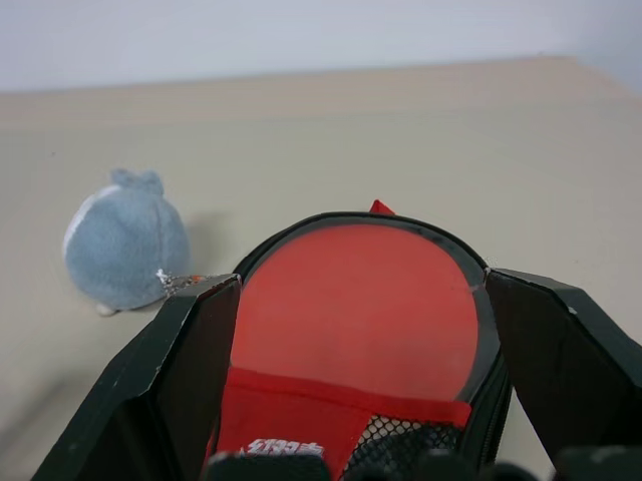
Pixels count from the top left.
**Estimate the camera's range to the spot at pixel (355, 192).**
~0.354m

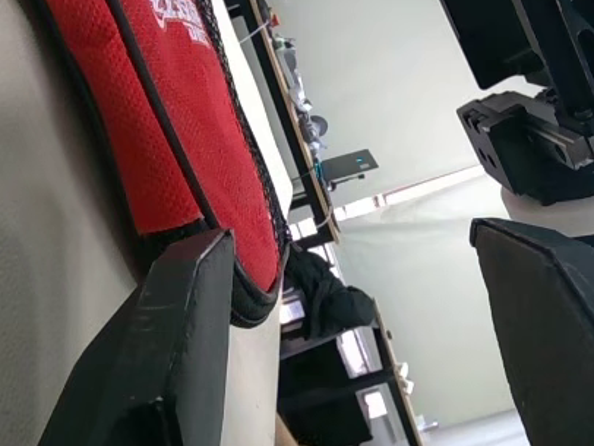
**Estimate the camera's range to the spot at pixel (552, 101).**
~0.165m

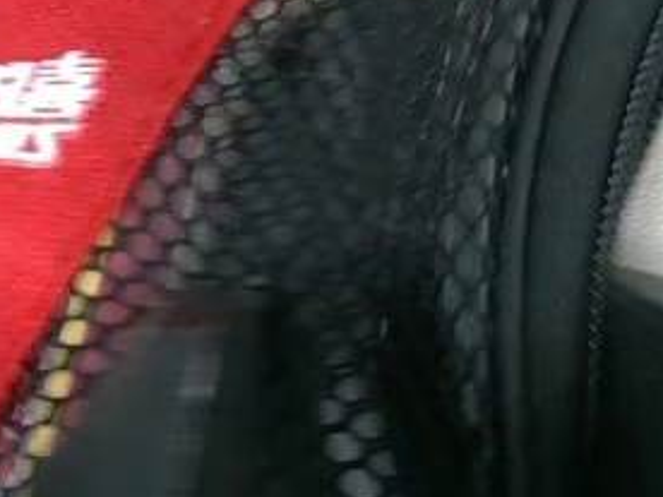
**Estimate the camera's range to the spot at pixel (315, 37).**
~0.104m

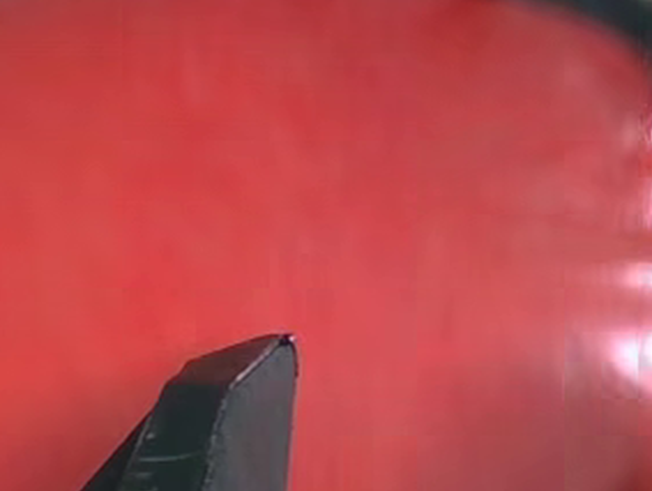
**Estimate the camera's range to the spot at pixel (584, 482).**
~0.111m

